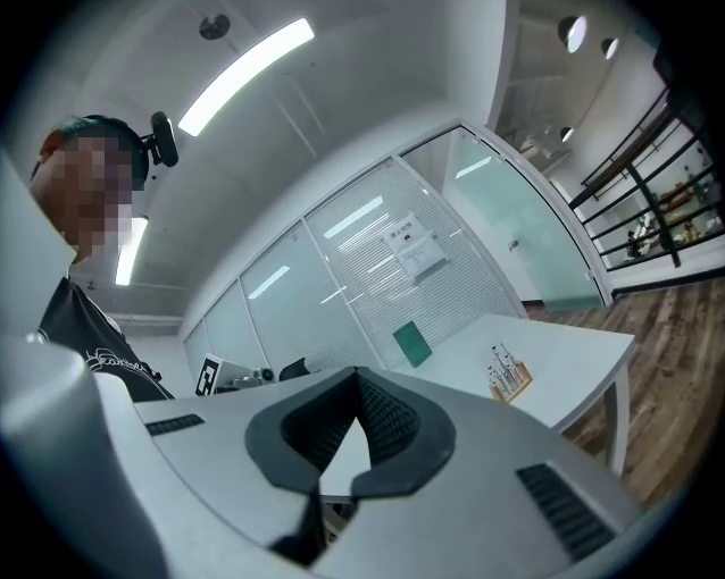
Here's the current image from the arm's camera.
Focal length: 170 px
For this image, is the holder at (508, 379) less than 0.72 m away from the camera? yes
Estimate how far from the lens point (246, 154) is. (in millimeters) about 1549 mm
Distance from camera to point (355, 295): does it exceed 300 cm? no
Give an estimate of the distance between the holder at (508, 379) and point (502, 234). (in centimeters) about 215 cm
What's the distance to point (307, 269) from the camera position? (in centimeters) about 157 cm
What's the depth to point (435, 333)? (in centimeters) about 120 cm
